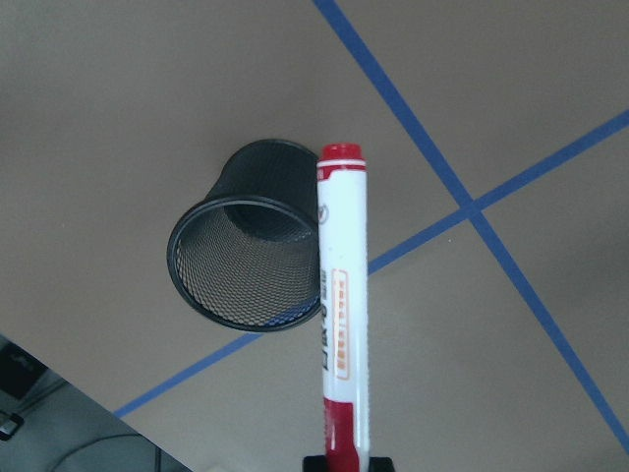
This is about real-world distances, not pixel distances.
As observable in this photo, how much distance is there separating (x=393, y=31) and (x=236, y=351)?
0.291 metres

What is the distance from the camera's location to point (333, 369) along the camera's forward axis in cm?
12.8

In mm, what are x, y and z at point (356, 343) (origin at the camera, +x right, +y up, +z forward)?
(12, -30, 127)

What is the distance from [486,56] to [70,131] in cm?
28.7

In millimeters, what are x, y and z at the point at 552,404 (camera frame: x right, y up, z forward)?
(230, -161, 440)

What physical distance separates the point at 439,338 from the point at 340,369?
0.307 meters

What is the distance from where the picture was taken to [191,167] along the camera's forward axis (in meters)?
0.336

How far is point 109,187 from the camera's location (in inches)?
13.84

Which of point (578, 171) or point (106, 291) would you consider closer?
point (578, 171)

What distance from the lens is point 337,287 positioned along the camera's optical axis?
0.414ft

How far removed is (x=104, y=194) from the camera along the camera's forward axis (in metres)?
0.355

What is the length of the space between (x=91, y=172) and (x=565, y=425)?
1.618ft

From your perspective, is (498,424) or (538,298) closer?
(538,298)

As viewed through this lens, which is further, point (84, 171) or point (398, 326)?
point (398, 326)

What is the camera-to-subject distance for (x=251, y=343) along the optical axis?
408mm

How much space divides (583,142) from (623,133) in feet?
0.084

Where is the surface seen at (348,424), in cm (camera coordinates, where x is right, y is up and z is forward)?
(1.0, -5.3, 12.9)

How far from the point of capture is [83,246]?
0.383 metres

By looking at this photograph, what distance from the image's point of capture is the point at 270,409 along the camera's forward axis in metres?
0.450

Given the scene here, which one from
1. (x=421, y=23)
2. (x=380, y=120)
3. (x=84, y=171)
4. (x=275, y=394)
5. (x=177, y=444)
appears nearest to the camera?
(x=421, y=23)

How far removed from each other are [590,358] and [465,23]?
0.319 meters

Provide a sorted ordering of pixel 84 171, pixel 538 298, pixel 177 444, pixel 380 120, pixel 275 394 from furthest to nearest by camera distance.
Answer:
pixel 177 444
pixel 275 394
pixel 538 298
pixel 84 171
pixel 380 120

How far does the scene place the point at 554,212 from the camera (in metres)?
0.337
